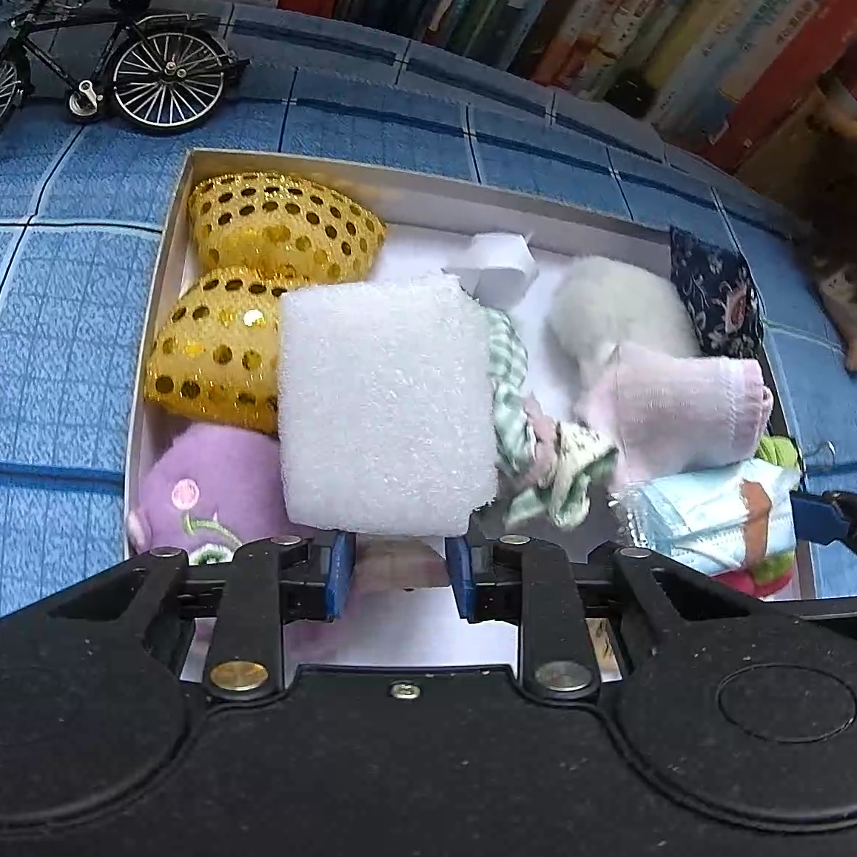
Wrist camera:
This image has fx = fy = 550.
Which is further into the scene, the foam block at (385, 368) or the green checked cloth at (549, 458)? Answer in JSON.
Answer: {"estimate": "green checked cloth"}
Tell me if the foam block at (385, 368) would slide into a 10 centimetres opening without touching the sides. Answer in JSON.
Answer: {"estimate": true}
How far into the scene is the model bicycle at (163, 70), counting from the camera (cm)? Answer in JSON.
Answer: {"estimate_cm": 24.0}
